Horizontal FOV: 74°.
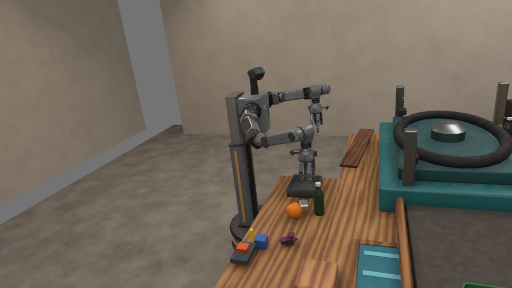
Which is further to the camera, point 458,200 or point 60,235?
point 60,235

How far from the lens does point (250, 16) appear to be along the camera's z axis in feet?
17.76

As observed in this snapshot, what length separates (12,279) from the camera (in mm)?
3041

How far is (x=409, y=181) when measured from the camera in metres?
1.84

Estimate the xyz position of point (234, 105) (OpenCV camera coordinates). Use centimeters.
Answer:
(-16.4, -29.4, 260.7)

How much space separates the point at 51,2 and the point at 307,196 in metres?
5.13

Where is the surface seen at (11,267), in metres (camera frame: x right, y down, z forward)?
(-2.297, 1.160, 3.207)

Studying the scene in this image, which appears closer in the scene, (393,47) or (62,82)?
(393,47)

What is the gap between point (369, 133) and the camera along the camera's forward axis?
309.1 cm

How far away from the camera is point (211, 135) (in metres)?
6.38

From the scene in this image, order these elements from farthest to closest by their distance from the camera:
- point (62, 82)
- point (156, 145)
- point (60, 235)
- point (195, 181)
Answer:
point (156, 145) > point (62, 82) > point (195, 181) > point (60, 235)

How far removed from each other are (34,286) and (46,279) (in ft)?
0.32

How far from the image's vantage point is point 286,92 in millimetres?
2801

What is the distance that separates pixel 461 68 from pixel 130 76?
5726 millimetres

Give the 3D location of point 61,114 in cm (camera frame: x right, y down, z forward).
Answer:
(-303.0, -46.0, 531.9)

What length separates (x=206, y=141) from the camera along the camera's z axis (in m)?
6.08

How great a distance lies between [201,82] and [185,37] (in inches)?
31.75

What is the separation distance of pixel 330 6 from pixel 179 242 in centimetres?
386.7

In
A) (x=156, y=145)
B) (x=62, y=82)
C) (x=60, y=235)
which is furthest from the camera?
(x=156, y=145)

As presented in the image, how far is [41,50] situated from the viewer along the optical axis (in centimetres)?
498.3

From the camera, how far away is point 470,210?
175.5 centimetres

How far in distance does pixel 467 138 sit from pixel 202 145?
4354mm

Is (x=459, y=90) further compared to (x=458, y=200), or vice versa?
(x=459, y=90)
